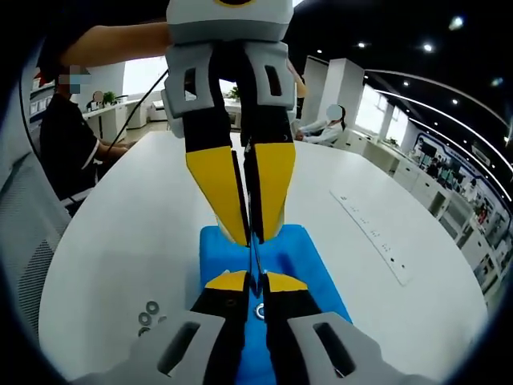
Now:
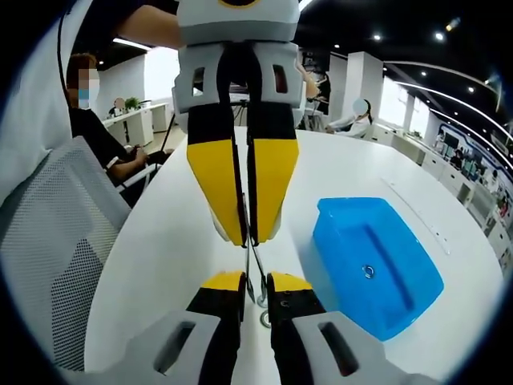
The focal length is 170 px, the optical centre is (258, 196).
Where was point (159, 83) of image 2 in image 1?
[137, 79]
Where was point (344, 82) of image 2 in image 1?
[322, 87]
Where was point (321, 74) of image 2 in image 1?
hidden
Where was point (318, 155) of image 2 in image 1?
hidden
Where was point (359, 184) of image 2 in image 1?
[296, 200]
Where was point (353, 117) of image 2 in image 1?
[325, 122]
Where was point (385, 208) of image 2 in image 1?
[303, 237]
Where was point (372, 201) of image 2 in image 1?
[283, 229]
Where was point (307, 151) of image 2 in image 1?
hidden
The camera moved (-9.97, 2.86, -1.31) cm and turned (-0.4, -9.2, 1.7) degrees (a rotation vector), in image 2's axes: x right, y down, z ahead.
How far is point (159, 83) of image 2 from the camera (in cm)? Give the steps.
In image 1: (137, 79)
Lens distortion: too large to triangulate
Depth by eye ≈ 324.9 cm
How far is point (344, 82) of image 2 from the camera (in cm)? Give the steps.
In image 1: (322, 87)
Lens distortion: too large to triangulate
Depth by eye ≈ 344.5 cm
